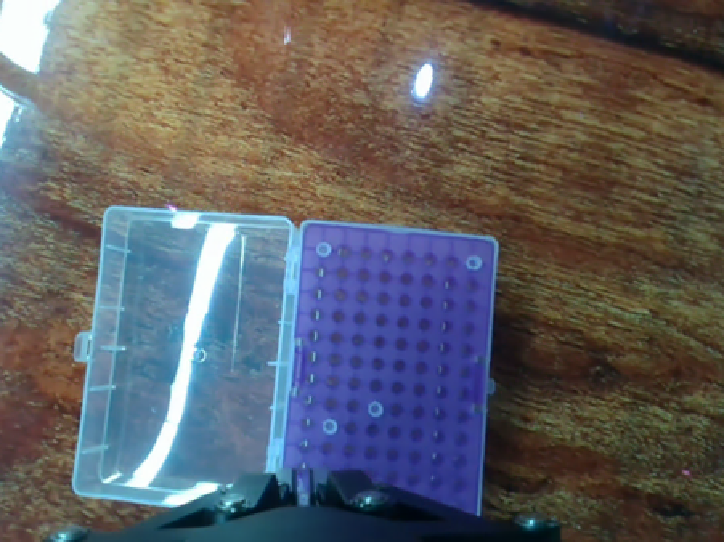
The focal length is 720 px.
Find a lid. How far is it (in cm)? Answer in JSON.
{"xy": [183, 350], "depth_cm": 33.8}
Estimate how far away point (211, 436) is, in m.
0.336
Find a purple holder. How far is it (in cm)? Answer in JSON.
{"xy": [397, 283], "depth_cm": 29.8}
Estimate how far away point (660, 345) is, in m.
0.344
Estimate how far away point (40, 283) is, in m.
0.340
